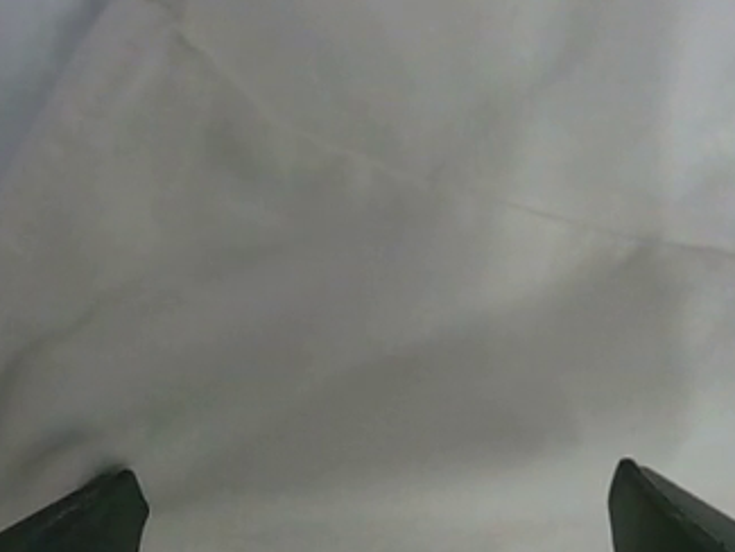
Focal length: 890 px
Tell me if the spot at pixel <173, 102> is farther away than the spot at pixel <729, 134>. (yes/no) -> No.
Estimate depth: the spot at pixel <494, 550>. Report lengths in centimeters. A rough figure will do. -> 18 cm.
distance from the spot at pixel <688, 537> to the spot at pixel <175, 46> in centimeters? A rough figure will do. -> 10 cm.
For this image, is the spot at pixel <460, 480> less than 11 cm away from the camera? (yes/no) -> No.
Is it the spot at pixel <688, 537> or the spot at pixel <175, 46> that's closer to the camera? -> The spot at pixel <688, 537>.
How far away does the spot at pixel <494, 10> sit from the point where this was shot in centimeters? A rough figure will do. -> 16 cm.
How far are the spot at pixel <494, 550> and the spot at pixel <173, 102> from each other in centimeters? A rough figure will do. -> 11 cm.
Measure the spot at pixel <729, 134> to the spot at pixel <460, 480>, straight line. Report lengths in centimeters. A rough figure will do. -> 9 cm.
